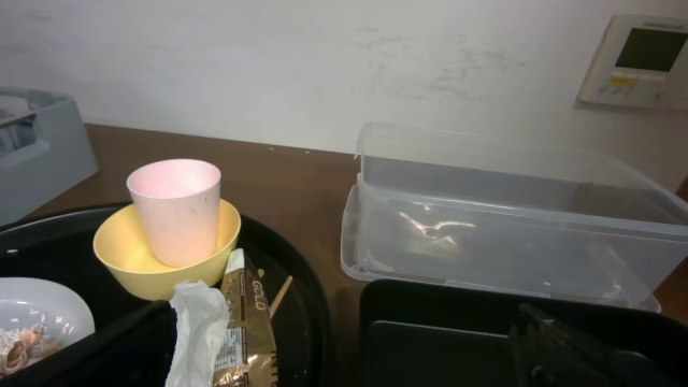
> How far is the gold-brown wrapper from the fingertips along the camera's axes (x right, y down, z forward)? Express x, y, z in centimetres as the signed offset from the fingertips to it.
(-5.9, 7.0, 12.6)
> To reach the pink cup, what x, y, z offset in centimetres should be added to the fingertip position? Axes are the camera's: x right, y down, z forward.
(-16.0, -4.0, 23.9)
